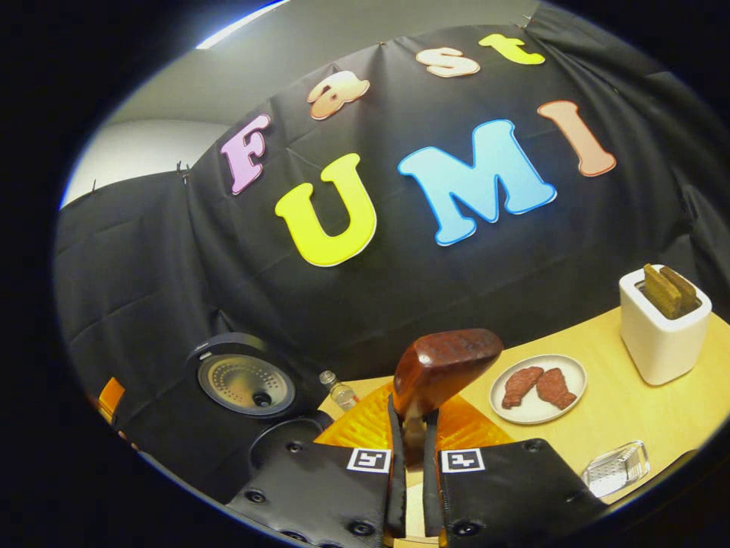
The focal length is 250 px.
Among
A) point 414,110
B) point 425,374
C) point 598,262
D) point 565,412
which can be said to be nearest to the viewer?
point 425,374

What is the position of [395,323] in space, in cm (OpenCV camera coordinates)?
(8.7, 17.0, 71.6)

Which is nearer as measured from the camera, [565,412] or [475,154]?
[565,412]

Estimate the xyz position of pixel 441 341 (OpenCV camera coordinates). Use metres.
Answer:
(0.024, 0.024, 0.072)

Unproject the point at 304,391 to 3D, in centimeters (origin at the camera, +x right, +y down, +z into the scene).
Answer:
(-14.0, 27.4, 44.7)

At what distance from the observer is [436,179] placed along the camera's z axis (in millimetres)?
571

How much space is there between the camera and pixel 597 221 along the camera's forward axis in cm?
41.1

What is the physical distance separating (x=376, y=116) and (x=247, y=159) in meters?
0.541

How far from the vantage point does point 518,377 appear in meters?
0.407

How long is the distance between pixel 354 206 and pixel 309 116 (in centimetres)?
45.5

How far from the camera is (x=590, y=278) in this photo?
0.450 m

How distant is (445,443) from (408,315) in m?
0.633

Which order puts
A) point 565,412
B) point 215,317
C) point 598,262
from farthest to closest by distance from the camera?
point 215,317 → point 598,262 → point 565,412

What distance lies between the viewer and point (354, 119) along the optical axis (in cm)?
61.9

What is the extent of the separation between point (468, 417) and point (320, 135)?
85.4cm

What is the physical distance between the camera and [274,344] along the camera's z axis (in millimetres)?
895

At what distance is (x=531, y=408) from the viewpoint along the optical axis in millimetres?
315

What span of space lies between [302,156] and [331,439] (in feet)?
2.763

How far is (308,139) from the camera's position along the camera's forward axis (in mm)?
693

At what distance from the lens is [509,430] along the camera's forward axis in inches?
11.87

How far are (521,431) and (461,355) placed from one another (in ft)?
1.431

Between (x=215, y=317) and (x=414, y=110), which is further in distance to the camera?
(x=215, y=317)

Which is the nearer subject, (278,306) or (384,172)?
(384,172)
